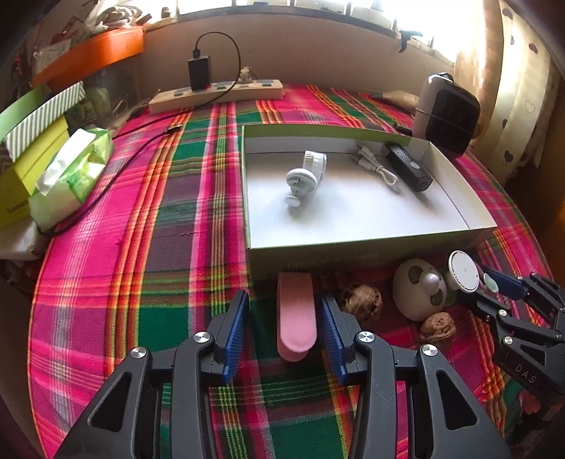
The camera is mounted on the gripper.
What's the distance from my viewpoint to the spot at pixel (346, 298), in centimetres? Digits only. 11.1
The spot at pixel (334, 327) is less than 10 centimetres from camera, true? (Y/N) Y
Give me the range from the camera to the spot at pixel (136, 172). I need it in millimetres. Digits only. 195
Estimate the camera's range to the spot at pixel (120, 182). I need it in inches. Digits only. 7.3
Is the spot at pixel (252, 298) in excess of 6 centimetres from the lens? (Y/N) Y
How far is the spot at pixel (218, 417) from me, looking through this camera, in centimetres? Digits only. 8.5
